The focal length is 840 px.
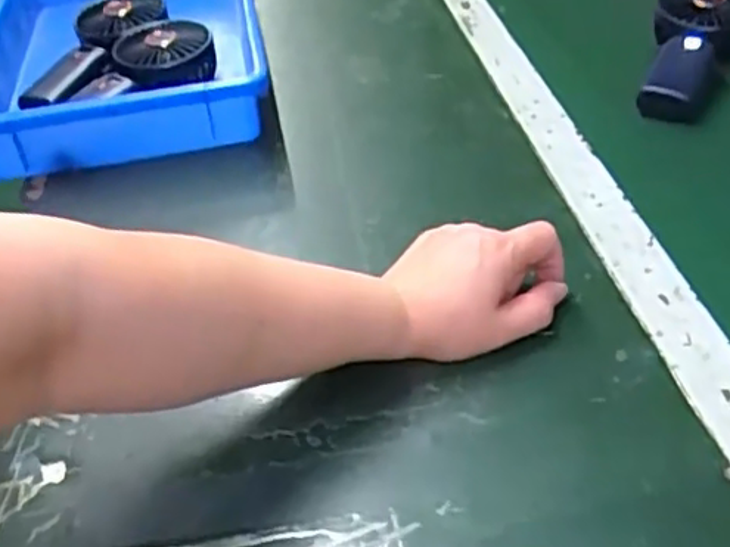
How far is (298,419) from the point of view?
467 mm

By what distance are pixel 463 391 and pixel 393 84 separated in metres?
0.352

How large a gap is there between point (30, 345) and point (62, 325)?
1.4 cm

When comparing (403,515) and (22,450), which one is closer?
(403,515)

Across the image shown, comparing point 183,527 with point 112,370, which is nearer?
point 112,370

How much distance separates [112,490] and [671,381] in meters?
0.306

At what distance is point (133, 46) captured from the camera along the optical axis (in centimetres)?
73.9

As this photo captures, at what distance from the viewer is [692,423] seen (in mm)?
448

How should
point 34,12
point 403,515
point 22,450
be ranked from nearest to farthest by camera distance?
1. point 403,515
2. point 22,450
3. point 34,12

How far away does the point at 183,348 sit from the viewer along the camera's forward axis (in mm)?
374

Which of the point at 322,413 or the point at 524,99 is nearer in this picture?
the point at 322,413

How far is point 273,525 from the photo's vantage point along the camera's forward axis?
41.5 cm

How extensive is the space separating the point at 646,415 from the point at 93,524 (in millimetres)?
292

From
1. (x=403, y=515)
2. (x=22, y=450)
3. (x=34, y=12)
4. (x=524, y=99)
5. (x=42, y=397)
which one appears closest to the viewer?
(x=42, y=397)

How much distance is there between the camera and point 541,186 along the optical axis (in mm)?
603

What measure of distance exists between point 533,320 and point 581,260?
0.075 m

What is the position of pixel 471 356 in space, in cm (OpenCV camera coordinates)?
(6.0, 4.7, 48.2)

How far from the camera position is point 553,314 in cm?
50.6

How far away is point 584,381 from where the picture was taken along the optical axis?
1.548 ft

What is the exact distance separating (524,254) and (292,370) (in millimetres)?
154

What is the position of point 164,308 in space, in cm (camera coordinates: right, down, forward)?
(-8.6, 1.5, 35.9)

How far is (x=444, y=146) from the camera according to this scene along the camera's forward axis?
65.0 centimetres

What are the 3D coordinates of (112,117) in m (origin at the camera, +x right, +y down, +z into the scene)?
(-0.195, -0.121, 0.638)
